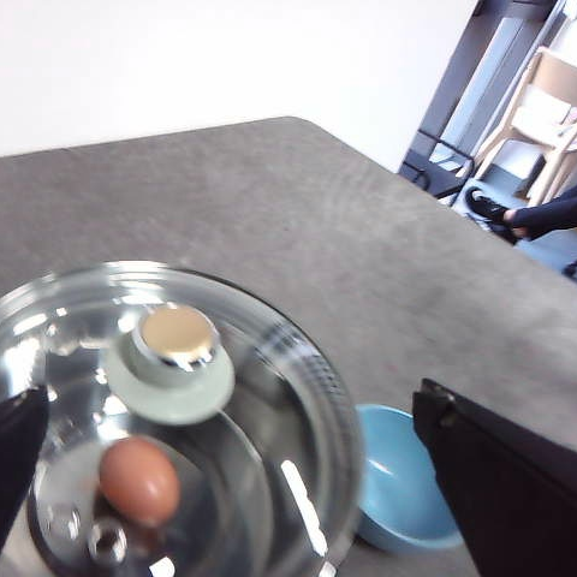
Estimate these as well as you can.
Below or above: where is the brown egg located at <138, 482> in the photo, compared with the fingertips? below
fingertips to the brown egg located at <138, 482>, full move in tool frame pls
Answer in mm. left by 59; down by 159; forward by 161
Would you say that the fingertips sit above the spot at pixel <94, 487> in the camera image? yes
